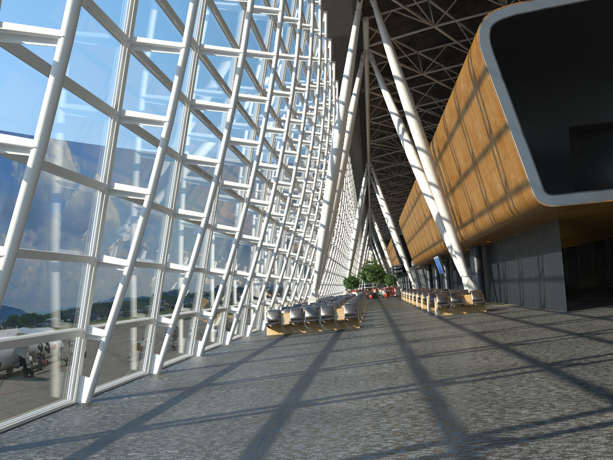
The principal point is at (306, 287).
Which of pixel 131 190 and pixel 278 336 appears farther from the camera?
pixel 278 336

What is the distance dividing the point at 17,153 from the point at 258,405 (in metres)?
3.94

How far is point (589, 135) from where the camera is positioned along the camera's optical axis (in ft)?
68.6

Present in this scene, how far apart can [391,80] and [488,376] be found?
3664cm

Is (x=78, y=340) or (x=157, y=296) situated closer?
(x=78, y=340)

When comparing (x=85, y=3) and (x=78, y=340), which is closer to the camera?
(x=85, y=3)

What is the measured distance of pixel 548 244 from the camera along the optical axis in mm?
18492

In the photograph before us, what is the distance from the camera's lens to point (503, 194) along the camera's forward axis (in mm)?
16399

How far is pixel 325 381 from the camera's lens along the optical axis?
26.6 ft

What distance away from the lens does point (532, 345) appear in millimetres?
10061

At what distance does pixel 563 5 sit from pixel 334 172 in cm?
1229

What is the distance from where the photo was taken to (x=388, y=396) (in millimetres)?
6587

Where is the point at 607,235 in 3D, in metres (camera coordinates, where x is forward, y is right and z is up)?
(29.46, 16.79, 2.88)

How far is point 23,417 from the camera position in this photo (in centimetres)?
703

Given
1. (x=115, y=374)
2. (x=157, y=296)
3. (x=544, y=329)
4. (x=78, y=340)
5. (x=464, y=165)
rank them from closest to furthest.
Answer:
(x=78, y=340)
(x=115, y=374)
(x=157, y=296)
(x=544, y=329)
(x=464, y=165)

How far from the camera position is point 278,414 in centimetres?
617

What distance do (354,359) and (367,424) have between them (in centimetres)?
499

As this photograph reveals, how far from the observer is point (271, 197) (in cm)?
1592

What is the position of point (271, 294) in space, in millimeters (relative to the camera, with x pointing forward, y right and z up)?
(23306, -1546, -311)

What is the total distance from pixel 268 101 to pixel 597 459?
11475 millimetres

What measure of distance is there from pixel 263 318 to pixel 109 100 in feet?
49.9

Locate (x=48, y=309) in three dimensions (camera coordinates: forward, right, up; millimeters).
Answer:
(7204, -3518, -301)

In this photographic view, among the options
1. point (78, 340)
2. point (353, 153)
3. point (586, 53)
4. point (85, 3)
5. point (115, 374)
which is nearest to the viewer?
point (85, 3)
